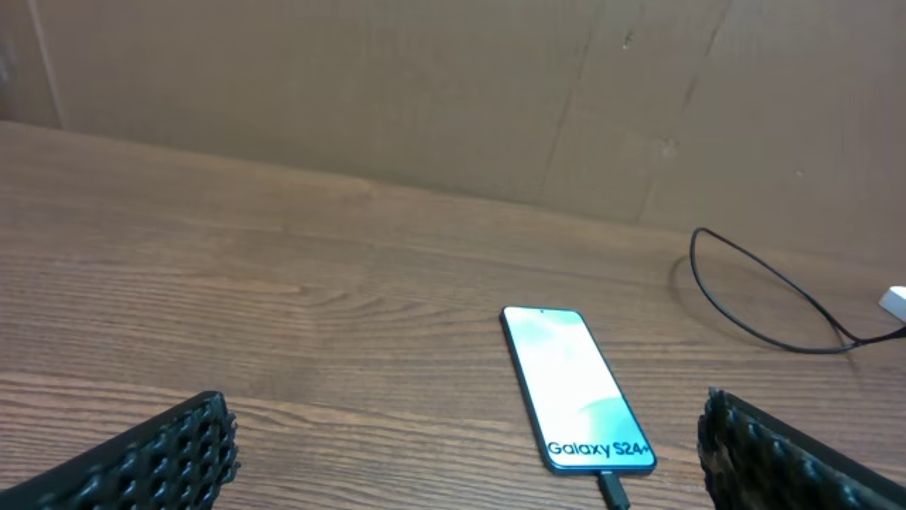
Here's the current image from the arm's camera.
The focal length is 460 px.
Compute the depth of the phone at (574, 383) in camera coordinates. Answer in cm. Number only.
34.1
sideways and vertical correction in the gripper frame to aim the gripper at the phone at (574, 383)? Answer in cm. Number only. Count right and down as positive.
[8.9, 16.2]
